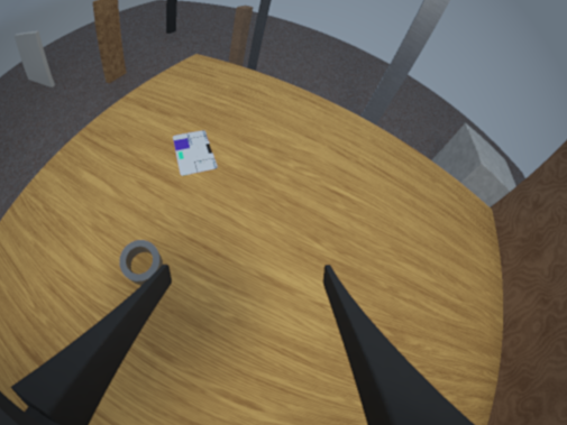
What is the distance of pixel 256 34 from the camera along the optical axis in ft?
4.003

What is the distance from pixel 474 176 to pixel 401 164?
4.472 feet

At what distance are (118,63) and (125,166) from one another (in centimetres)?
202.3

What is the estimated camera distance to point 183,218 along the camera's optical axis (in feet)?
0.912

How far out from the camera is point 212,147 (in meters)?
0.348

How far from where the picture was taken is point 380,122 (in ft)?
6.569

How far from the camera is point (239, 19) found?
124.6cm

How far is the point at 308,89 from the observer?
197.5 cm

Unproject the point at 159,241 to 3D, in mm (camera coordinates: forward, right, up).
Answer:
(255, -145, -34)

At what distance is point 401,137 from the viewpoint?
1.984 metres

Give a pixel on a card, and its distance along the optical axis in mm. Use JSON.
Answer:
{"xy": [193, 153], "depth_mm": 332}

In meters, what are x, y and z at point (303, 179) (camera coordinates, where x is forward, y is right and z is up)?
(0.358, 0.031, 0.049)

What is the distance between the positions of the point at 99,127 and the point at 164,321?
34.9 cm

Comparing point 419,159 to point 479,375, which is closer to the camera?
point 479,375

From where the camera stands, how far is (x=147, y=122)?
344 millimetres

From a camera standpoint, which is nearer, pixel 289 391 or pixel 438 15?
pixel 289 391

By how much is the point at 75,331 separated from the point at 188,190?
23.2 cm

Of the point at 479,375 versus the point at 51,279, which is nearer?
the point at 51,279
